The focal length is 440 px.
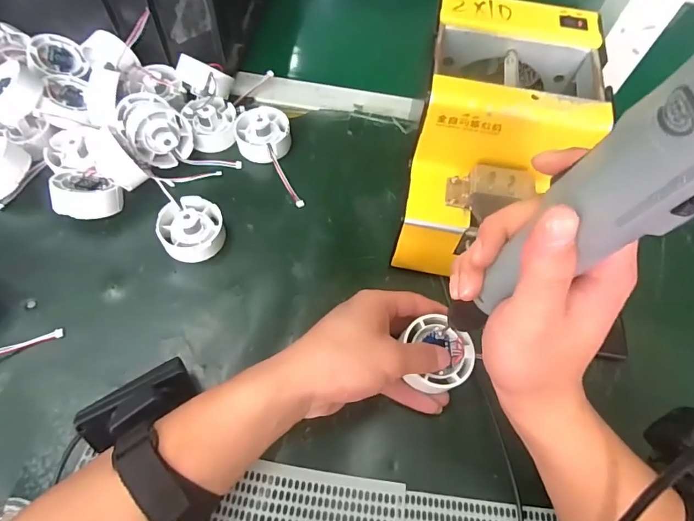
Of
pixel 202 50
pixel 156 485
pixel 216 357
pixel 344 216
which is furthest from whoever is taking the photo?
pixel 202 50

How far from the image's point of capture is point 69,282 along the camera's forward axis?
36.6 cm

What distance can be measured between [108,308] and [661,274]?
1.603ft

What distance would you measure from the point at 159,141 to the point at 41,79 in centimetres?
14.0

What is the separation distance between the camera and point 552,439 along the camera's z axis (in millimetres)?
225

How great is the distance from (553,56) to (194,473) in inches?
14.97

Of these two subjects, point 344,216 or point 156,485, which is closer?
point 156,485

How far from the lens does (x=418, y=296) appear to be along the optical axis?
33.3 cm

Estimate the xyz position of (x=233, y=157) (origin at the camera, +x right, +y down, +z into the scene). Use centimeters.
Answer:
(-11.5, -10.5, 44.5)

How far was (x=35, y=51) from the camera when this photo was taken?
43.9 cm

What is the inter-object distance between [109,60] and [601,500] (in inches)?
21.44

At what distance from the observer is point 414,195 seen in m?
0.33

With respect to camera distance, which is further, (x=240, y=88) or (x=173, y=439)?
(x=240, y=88)

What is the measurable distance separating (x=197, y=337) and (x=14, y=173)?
0.23m

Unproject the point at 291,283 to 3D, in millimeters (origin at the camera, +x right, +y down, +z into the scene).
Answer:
(-48, 20, 375)

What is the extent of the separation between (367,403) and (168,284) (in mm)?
193

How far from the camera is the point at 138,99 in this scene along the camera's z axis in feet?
1.38

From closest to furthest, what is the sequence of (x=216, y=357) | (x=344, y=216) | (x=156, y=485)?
(x=156, y=485) → (x=216, y=357) → (x=344, y=216)

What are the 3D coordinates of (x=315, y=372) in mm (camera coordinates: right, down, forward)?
(-19, 67, 260)

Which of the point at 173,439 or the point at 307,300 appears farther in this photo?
the point at 307,300

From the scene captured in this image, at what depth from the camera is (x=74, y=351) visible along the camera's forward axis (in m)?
0.34

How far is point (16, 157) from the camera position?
1.287ft

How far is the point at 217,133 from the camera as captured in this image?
44.5 cm
